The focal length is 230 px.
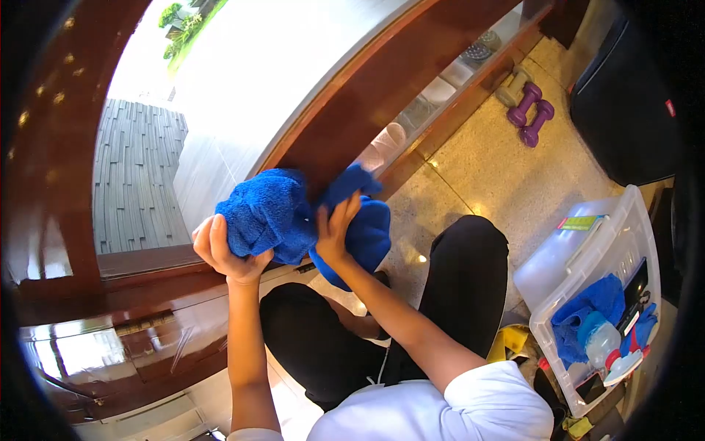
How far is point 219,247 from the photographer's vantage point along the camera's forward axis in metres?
0.18

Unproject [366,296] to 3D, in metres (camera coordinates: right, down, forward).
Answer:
(0.036, 0.136, 0.369)

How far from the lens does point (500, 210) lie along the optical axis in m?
0.54

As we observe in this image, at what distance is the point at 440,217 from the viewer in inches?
24.58

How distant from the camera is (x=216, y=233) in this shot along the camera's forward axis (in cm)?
18.0

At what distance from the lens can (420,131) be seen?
462mm

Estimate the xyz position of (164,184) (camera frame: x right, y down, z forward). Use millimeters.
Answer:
(-1654, -298, 1531)

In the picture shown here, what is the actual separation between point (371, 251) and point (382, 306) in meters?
0.13

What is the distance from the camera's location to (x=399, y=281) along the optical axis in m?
0.68

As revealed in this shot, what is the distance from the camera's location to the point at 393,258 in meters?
0.69

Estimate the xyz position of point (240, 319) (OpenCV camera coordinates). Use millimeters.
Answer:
(-153, 149, 277)

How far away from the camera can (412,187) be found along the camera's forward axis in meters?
0.66

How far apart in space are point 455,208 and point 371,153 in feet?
1.12

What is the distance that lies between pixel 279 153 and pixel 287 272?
0.36m

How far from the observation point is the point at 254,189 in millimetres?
200

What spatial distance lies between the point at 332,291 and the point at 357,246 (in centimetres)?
43.9

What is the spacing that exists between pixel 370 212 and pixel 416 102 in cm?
47.2

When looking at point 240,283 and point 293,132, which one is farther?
point 240,283

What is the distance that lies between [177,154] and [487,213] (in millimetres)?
2699
